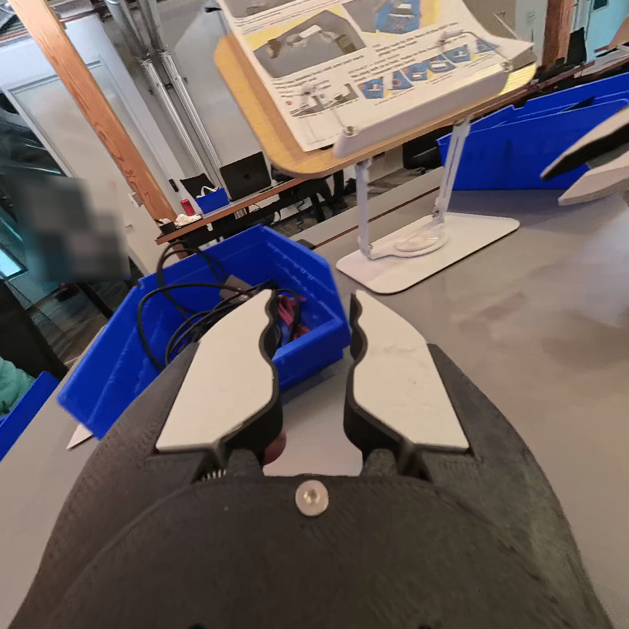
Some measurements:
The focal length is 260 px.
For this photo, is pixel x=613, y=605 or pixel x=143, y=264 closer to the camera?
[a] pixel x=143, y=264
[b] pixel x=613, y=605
[b] pixel x=613, y=605
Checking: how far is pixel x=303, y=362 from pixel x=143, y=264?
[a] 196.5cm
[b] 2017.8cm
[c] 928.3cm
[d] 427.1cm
[d] 427.1cm
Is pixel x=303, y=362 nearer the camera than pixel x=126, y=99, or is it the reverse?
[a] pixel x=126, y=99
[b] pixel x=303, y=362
[b] pixel x=303, y=362
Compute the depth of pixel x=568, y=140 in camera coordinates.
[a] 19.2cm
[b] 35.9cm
[b] 35.9cm
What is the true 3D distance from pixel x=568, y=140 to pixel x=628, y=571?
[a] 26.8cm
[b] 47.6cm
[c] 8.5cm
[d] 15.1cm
[b] 47.6cm
